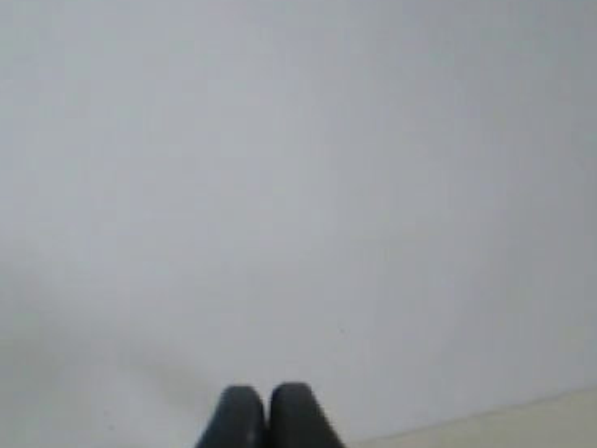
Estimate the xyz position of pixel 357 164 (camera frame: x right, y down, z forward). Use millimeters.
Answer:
(49, -49, 659)

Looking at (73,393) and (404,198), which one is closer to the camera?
(404,198)

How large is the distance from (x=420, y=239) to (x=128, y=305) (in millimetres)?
259

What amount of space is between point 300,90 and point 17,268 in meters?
0.294

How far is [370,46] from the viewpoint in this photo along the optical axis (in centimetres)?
63.8

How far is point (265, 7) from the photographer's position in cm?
63.5

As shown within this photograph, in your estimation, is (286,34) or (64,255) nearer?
(286,34)

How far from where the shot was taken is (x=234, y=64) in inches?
25.45

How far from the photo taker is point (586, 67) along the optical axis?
63.3 cm

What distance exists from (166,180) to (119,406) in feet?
0.698

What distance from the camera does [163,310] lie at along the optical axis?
696mm

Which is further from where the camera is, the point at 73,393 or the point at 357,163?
the point at 73,393

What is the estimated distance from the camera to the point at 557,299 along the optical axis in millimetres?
674

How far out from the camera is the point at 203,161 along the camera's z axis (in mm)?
666

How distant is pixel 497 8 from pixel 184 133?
267 mm

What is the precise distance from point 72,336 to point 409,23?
1.292 ft

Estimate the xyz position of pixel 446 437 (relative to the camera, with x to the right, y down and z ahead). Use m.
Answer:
(0.126, 0.181, 0.685)

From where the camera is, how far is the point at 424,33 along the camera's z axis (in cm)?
63.3

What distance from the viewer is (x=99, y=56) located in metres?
0.652

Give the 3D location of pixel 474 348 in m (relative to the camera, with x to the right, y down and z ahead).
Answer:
(0.149, 0.106, 0.687)

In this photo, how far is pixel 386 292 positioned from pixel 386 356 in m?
0.057
